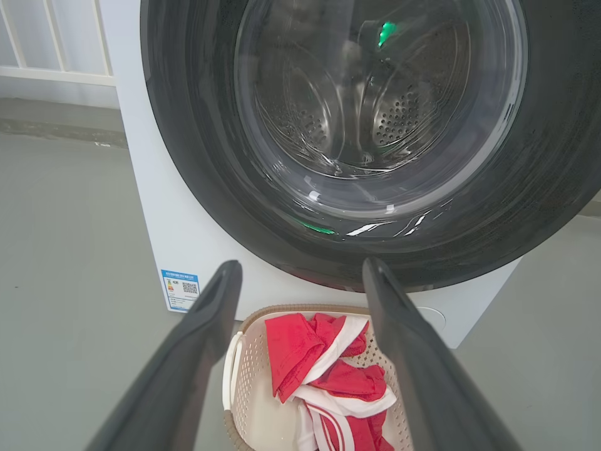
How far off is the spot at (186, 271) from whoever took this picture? 56.3 cm
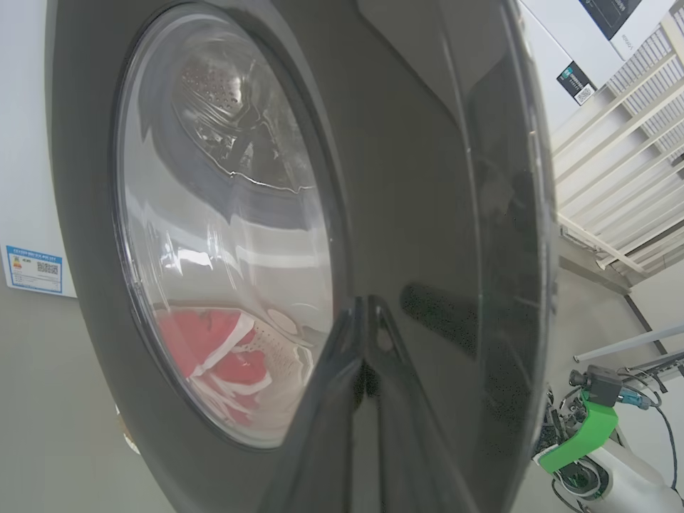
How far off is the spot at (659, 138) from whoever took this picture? 136.0 cm
